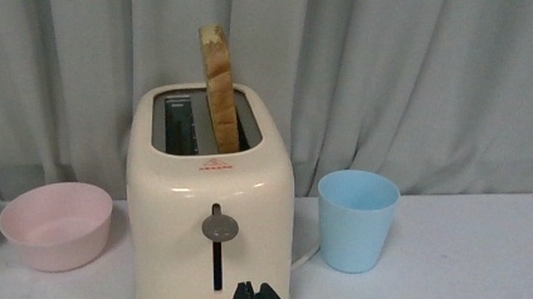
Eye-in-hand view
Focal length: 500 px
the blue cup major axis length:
10 centimeters
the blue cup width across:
6 centimeters
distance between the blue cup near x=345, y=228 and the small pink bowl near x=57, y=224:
31 centimeters
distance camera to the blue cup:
45 centimeters
